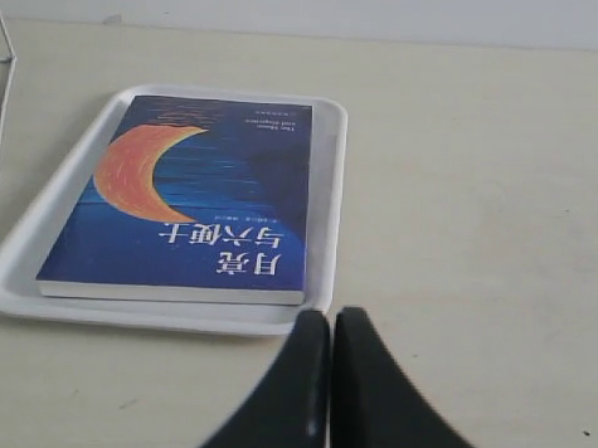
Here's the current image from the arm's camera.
- Work out how far point column 57, row 58 is from point column 507, row 425. Answer in inches. Tell me briefly.
- About 20.1 inches.
- Work out how far point column 578, row 108 is from point column 57, row 166. Answer in inches. Tell me briefly.
- About 17.4 inches.
- Work out how far point column 76, row 54 is from point column 163, row 150. Answer in inches. Tell me briefly.
- About 8.6 inches.
- how far away is point column 57, row 166 from the camera in this shot
Answer in inches. Answer in a sentence.
- The camera is 18.2 inches from point column 57, row 166.
